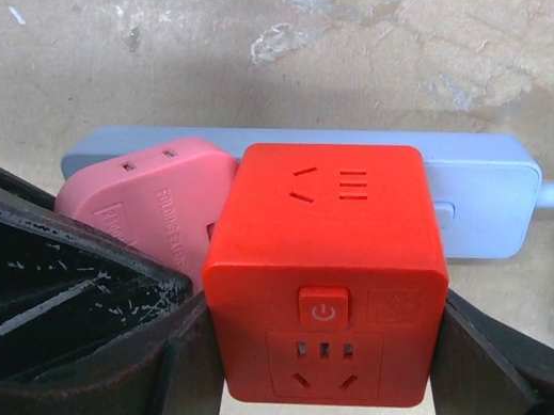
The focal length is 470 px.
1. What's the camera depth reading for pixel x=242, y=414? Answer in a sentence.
Seen from the camera, pixel x=242, y=414 lies at a depth of 22 centimetres.
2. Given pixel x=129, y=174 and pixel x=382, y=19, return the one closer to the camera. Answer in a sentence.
Depth-wise, of pixel x=129, y=174 and pixel x=382, y=19, the nearer is pixel x=129, y=174.
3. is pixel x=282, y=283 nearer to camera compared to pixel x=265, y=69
Yes.
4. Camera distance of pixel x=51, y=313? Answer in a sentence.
Pixel x=51, y=313 sits 12 centimetres from the camera.
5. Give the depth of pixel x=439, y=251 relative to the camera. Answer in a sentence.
The camera sees pixel x=439, y=251 at a depth of 11 centimetres.
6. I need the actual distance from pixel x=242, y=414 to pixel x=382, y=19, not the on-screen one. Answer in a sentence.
The segment joining pixel x=242, y=414 and pixel x=382, y=19 has a length of 19 centimetres.
